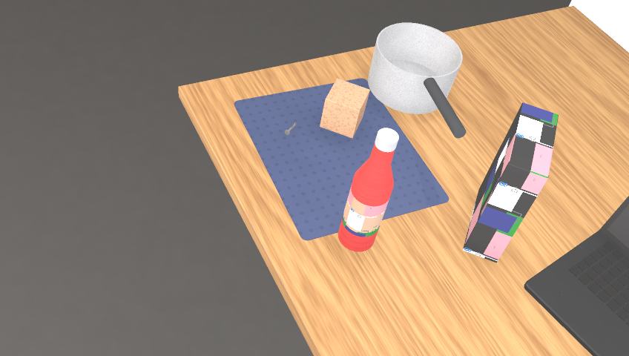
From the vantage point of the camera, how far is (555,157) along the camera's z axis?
125.8 centimetres

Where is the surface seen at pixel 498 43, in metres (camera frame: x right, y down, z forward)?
(0.419, -0.306, 1.488)

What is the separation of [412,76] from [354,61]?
0.632ft

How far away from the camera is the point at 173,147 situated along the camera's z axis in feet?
7.658

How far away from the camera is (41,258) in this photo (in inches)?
77.25

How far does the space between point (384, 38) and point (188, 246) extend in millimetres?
1046

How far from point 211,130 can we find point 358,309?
1.407 ft

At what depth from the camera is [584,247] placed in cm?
110.0

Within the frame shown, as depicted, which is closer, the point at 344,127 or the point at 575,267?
the point at 575,267

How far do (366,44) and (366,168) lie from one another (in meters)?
2.069

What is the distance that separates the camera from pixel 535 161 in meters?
0.932

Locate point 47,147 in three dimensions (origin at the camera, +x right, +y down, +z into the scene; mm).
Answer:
(-920, -106, 2253)

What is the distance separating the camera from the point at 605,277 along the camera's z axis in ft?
3.488

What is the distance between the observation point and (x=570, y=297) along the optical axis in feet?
3.369

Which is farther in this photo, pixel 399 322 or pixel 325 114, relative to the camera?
pixel 325 114

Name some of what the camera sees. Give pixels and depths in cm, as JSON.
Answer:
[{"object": "pot", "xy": [416, 58], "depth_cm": 137.9}]

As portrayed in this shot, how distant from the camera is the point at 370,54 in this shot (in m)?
1.392

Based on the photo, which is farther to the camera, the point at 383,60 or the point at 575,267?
the point at 383,60
